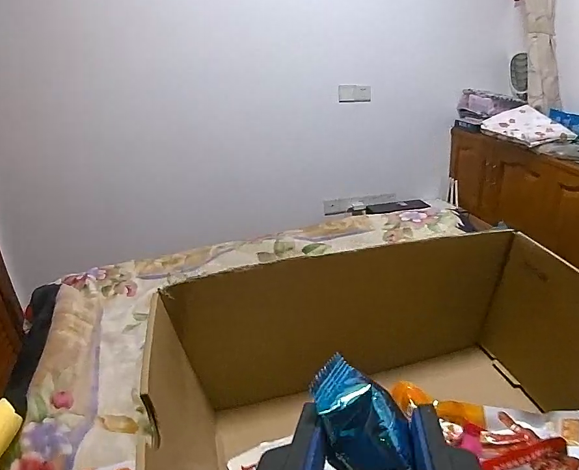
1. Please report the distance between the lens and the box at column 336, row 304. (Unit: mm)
302
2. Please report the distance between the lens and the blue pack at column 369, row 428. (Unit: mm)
99
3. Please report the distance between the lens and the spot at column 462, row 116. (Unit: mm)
2023
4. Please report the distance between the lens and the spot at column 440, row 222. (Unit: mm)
1330
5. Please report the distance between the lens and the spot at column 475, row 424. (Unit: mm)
233
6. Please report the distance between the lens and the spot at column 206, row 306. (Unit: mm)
281
